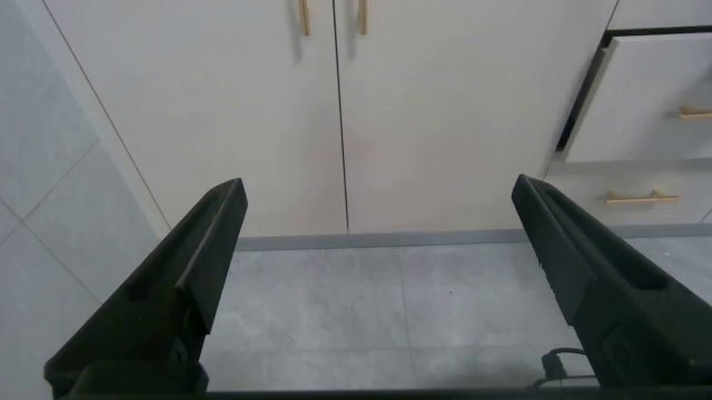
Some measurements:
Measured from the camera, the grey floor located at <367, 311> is 87 cm away.
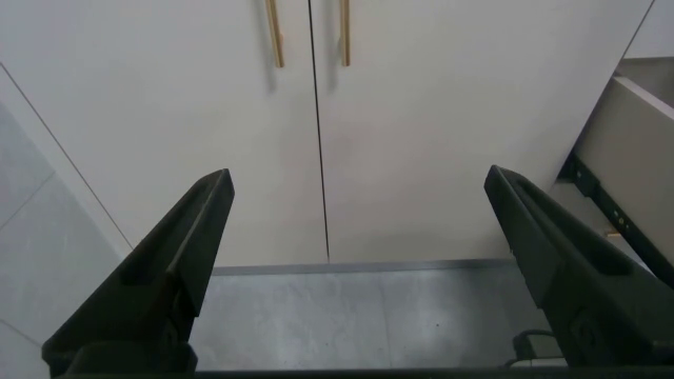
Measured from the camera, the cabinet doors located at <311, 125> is 52 cm away.
